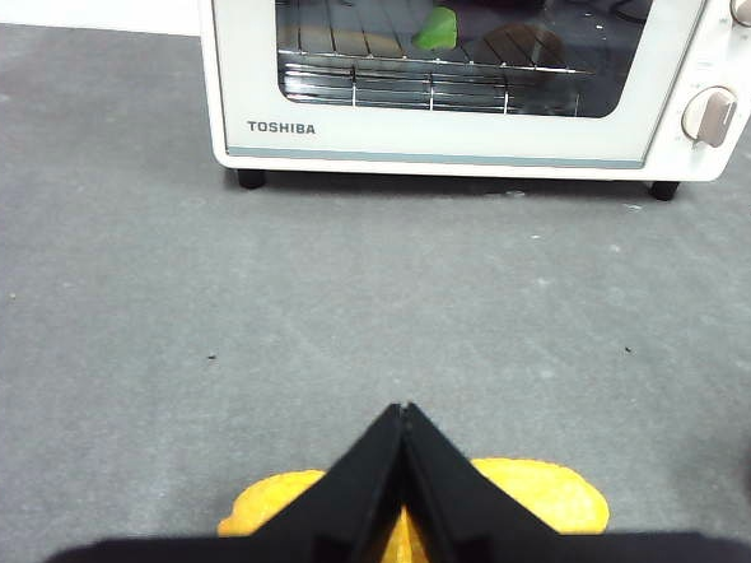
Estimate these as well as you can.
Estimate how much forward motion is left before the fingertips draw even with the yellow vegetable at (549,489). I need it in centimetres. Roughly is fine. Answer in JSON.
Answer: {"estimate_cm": 5}
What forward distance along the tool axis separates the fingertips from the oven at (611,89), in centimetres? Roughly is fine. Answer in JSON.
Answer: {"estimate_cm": 30}
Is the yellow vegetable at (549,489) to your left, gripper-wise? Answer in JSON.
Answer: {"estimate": false}
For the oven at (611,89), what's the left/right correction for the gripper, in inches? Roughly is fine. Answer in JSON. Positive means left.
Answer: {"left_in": -5}
